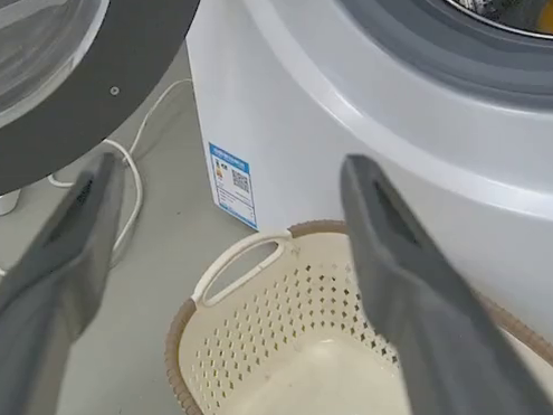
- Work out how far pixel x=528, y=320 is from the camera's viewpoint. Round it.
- 0.49 m
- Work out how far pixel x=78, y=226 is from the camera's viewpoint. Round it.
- 0.09 m
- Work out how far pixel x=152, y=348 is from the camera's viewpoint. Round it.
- 0.64 m
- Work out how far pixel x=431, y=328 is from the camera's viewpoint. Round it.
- 0.08 m
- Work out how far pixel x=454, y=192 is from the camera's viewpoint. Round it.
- 0.46 m
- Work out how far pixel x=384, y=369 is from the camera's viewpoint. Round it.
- 0.61 m
